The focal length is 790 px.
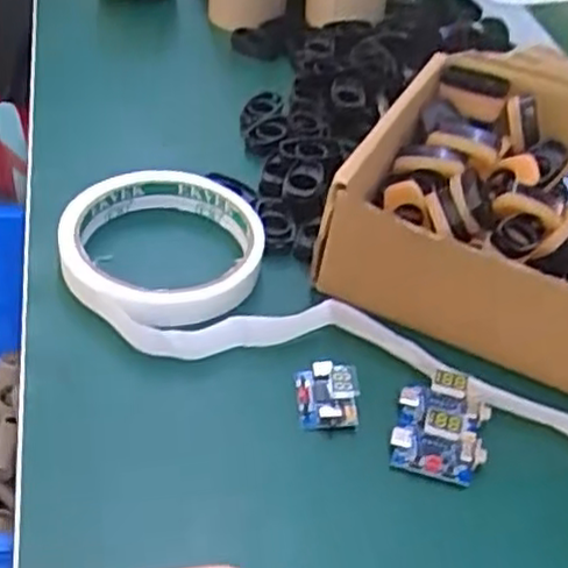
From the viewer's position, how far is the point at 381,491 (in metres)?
0.292

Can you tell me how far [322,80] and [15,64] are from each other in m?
0.544

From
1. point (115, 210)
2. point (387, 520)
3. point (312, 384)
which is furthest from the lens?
point (115, 210)

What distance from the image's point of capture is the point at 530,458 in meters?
0.313

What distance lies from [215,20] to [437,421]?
0.358m

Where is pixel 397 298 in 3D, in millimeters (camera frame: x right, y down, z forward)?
(47, 8, 347)

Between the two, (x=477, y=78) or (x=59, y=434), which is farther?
(x=477, y=78)

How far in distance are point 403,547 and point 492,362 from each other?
102 millimetres

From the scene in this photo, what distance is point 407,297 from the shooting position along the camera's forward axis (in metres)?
0.344

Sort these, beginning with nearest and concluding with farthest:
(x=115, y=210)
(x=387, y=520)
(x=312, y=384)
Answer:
(x=387, y=520) < (x=312, y=384) < (x=115, y=210)

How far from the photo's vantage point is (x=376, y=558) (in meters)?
0.271

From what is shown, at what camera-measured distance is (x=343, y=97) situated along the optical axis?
472 millimetres

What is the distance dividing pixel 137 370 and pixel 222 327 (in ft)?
0.129

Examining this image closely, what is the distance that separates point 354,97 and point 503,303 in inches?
7.40

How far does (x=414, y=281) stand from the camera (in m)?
0.336

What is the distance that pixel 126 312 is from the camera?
32.5cm

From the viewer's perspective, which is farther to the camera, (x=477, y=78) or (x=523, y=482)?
(x=477, y=78)

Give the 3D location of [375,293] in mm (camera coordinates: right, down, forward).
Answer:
(38, 6, 351)

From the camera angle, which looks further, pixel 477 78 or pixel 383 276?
pixel 477 78

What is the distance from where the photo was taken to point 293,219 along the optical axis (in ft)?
1.284

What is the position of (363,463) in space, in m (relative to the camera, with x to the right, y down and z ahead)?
(0.030, 0.068, 0.300)

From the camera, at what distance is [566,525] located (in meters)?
0.293
